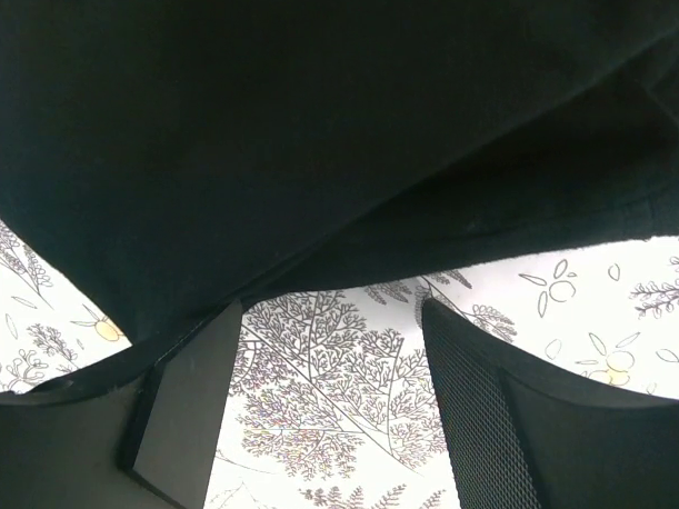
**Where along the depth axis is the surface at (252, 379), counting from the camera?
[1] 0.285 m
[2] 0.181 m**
2

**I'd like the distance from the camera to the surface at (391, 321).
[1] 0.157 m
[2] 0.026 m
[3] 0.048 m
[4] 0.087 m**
1

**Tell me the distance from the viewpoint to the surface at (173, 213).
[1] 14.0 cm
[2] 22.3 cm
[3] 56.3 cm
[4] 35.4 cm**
1

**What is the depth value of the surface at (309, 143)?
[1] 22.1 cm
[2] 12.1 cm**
2

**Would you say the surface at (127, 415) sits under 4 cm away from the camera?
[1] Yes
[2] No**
2

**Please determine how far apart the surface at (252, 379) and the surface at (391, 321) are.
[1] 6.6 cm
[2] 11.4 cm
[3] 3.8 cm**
1

